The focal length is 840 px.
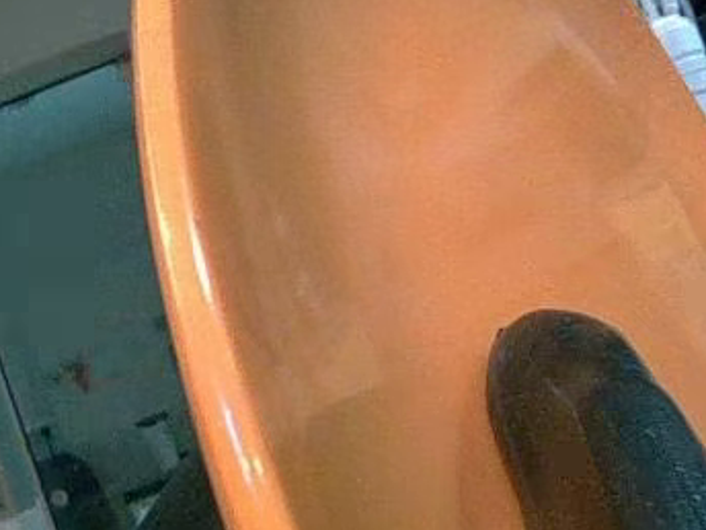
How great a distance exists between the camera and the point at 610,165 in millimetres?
161

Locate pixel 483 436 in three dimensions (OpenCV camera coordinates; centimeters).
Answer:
(1.5, 2.0, 9.6)

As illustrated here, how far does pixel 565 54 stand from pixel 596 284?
0.175 feet

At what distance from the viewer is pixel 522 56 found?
148mm

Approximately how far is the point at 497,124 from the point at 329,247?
5.5cm

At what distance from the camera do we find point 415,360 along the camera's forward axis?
9.5 cm

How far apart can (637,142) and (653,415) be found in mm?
119

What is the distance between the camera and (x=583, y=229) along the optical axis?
14.0 cm

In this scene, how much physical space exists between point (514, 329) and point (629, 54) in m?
0.112

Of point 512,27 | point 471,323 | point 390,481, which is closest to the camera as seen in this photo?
point 390,481

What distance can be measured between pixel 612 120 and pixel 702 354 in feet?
0.166

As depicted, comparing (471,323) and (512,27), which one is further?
(512,27)

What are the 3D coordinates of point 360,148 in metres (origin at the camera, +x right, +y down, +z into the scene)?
(0.001, -0.014, 0.105)

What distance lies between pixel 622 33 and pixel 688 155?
0.032m

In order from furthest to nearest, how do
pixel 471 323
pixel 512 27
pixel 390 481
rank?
1. pixel 512 27
2. pixel 471 323
3. pixel 390 481

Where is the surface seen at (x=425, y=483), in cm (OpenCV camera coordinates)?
(0.7, 2.3, 8.5)

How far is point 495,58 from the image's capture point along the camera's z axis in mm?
141

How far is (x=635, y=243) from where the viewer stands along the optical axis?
15.4 cm

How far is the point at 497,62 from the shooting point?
0.141m

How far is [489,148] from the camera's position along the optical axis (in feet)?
0.426

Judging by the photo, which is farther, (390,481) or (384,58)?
(384,58)

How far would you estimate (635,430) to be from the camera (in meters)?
0.069
